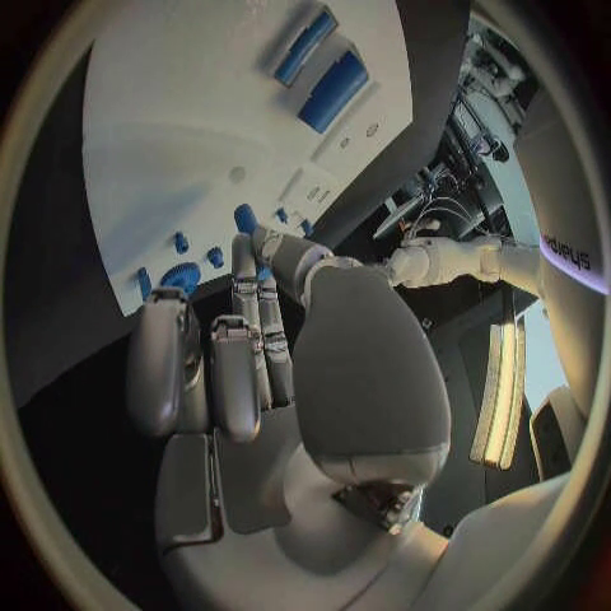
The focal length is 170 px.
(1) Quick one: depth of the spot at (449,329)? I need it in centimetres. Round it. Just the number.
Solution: 202
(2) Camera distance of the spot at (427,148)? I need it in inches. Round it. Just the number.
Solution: 13
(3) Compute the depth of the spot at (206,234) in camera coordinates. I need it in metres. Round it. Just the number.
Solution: 0.18
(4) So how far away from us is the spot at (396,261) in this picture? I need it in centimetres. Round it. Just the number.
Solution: 36
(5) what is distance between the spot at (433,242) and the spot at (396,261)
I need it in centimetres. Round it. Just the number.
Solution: 13
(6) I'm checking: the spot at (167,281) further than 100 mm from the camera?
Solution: Yes.
